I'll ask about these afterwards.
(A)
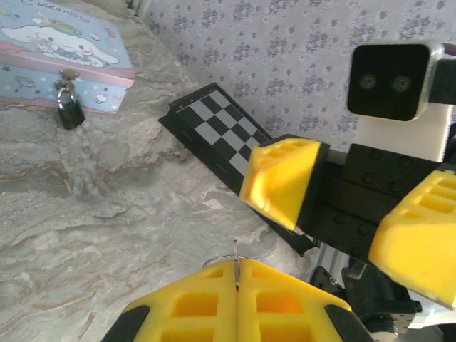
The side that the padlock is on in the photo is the left.
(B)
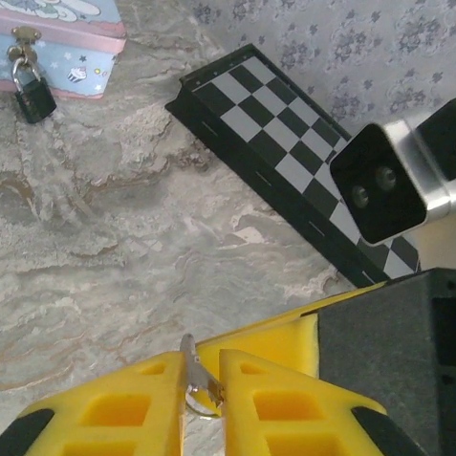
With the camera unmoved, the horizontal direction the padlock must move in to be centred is right.
